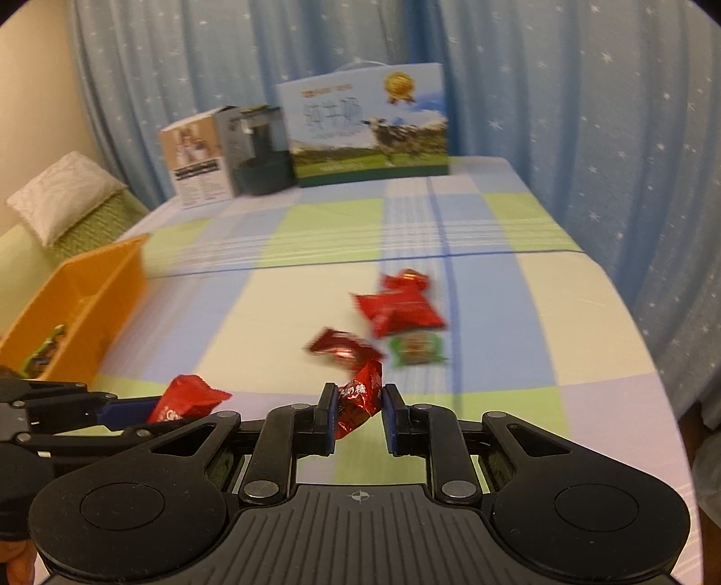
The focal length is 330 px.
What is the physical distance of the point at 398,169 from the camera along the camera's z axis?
542 millimetres

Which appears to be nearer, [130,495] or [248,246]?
[130,495]

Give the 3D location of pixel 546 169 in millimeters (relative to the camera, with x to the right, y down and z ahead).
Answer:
(409, -308, 607)

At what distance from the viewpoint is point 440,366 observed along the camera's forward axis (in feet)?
0.793

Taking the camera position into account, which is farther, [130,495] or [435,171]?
[435,171]

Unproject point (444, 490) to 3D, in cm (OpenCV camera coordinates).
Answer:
(1.6, 3.4, 5.7)

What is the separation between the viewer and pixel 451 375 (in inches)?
9.25

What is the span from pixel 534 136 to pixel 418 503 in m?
0.753

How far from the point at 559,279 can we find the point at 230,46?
3.260 ft

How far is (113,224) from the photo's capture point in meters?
1.030

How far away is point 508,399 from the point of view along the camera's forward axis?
209mm

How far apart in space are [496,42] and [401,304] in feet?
2.090

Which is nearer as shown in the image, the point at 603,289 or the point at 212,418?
the point at 212,418

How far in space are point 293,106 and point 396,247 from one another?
335mm

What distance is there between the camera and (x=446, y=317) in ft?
0.916

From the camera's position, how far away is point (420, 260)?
1.138 feet

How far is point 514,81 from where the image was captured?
0.523 meters
